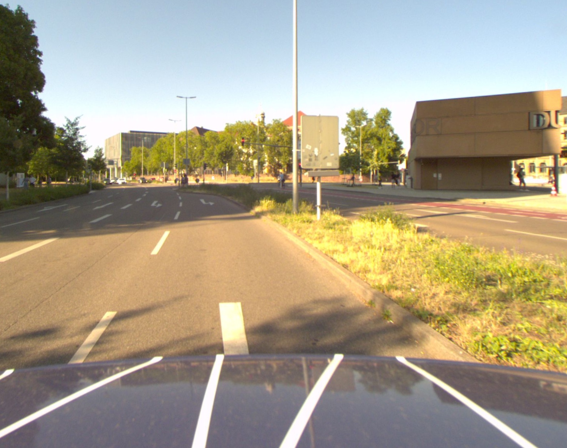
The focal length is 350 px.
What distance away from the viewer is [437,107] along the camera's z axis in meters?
30.5

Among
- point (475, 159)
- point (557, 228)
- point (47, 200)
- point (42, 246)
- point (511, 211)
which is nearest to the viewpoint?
point (42, 246)

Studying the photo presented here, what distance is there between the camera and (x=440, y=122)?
100 feet

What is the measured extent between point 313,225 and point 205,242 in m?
3.59

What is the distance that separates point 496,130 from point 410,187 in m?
10.4

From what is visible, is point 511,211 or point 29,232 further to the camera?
point 511,211

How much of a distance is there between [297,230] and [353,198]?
16606 millimetres

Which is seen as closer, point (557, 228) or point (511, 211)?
point (557, 228)

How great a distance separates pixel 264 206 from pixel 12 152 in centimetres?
1504

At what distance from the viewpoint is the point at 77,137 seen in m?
28.1

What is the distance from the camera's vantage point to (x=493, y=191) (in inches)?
1266

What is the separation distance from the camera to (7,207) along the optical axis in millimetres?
16637

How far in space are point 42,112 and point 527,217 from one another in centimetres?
3421

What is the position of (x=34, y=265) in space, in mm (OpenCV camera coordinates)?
(-4999, 869, 6376)

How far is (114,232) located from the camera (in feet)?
33.5

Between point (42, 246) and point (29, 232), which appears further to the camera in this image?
point (29, 232)

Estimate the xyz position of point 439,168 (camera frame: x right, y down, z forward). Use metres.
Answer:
(13.58, -5.24, 34.38)

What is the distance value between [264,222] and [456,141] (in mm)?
24459

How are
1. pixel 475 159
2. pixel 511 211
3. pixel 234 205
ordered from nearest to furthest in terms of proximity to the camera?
pixel 511 211 → pixel 234 205 → pixel 475 159

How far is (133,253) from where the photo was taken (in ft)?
24.5

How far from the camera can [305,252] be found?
7.19 metres

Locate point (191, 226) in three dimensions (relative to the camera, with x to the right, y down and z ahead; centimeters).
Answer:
(-313, 10, 1140)

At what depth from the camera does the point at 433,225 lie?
12741mm
